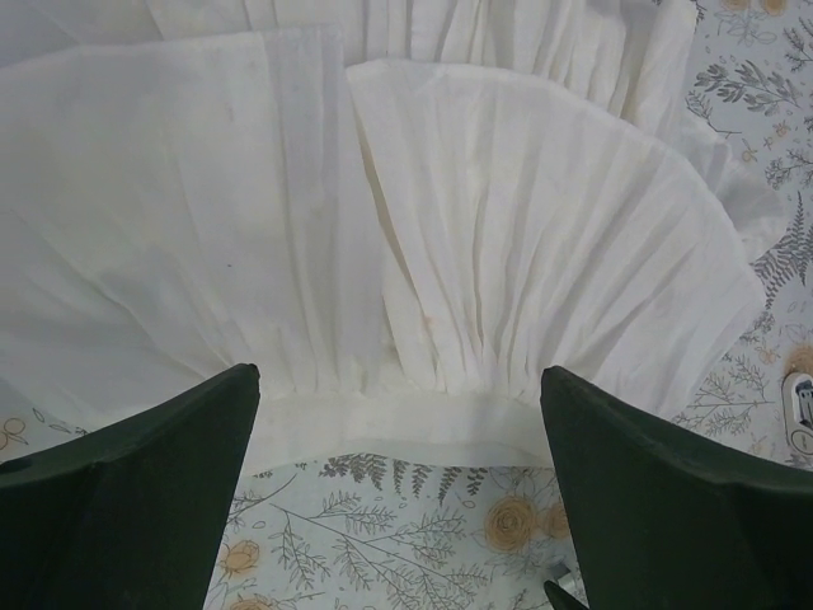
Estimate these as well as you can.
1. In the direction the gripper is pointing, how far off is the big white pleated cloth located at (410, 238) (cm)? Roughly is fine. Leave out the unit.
11
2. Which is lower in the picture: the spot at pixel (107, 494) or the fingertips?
the spot at pixel (107, 494)
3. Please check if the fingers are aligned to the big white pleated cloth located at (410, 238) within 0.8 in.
no
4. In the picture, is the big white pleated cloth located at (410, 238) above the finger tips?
yes
